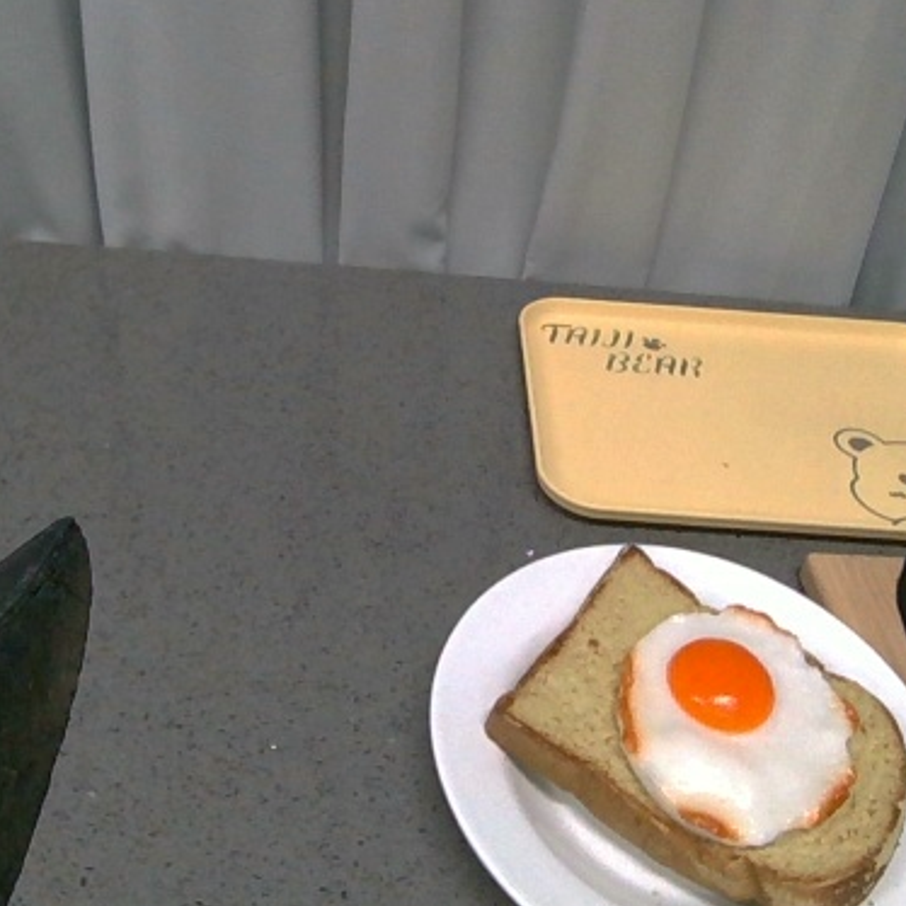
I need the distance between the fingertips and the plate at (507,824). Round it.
about 28 cm
